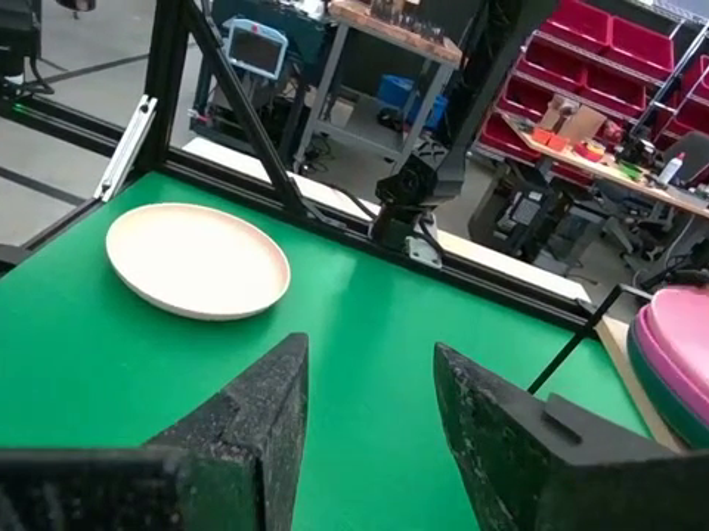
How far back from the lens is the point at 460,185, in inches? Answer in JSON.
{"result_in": 25.3}
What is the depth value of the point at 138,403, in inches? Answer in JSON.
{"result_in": 13.5}
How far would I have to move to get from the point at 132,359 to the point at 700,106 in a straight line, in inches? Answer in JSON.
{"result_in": 175.3}
